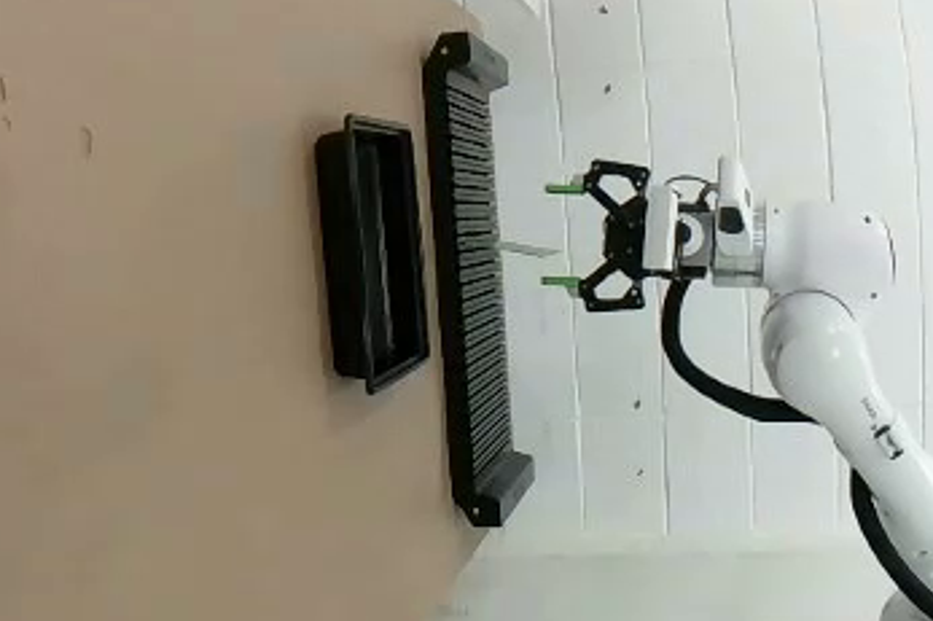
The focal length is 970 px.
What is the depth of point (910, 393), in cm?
192.6
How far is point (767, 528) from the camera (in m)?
2.06
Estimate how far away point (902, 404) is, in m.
1.94
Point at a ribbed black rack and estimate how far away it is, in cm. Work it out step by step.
Location: (461, 71)
Edge pixels: (462, 32), (494, 526)
Span in the image = √((494 - 462)² + (526 - 32)²) = 495 px
True span ≈ 47.5 cm
Depth = focal length × true span / span in the image = 970 × 47.5 / 495 = 93.1 cm
